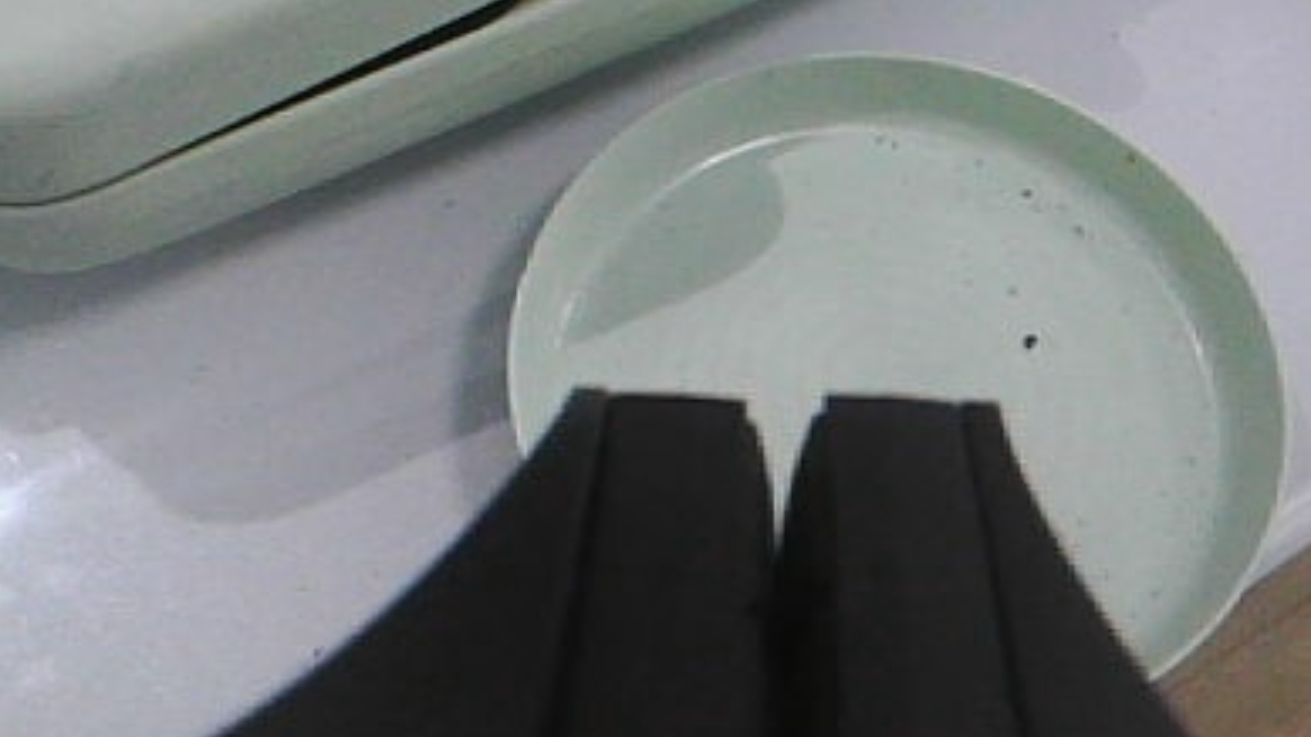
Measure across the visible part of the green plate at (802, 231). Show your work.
Physical size: about 18.3 cm
Edges: (566, 193), (1283, 447)
Size in the image = sqrt((1283 - 566)^2 + (447 - 193)^2) = 761 px
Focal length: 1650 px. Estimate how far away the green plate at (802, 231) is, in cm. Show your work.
Distance = focal length * physical size / size in the image = 1650 * 18.3 / 761 = 39.7 cm
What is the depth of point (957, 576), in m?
0.092
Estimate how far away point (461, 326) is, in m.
0.411
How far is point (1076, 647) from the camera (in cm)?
8.7
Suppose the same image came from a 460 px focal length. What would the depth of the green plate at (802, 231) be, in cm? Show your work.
Distance = focal length * physical size / size in the image = 460 * 18.3 / 761 = 11.1 cm
